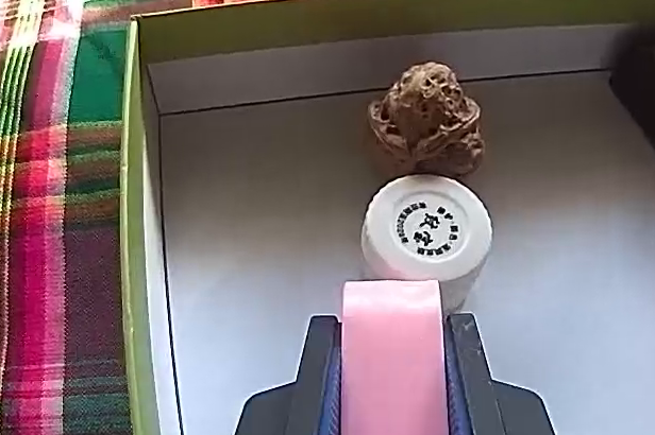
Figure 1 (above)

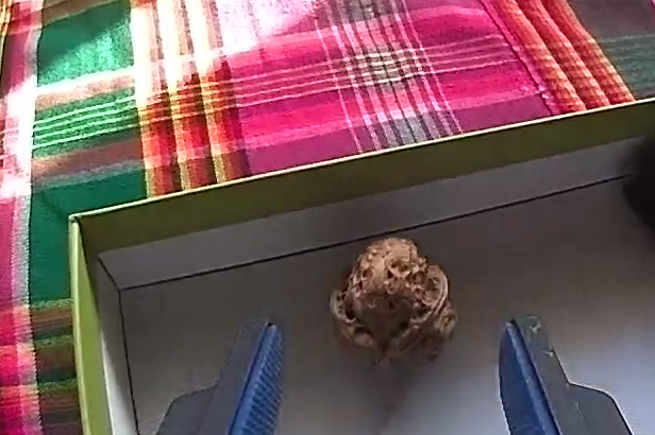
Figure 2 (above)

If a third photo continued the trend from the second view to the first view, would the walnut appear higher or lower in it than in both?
Higher.
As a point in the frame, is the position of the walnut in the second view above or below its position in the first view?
Below.
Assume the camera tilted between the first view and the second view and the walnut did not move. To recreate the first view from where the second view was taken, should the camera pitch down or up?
Down.
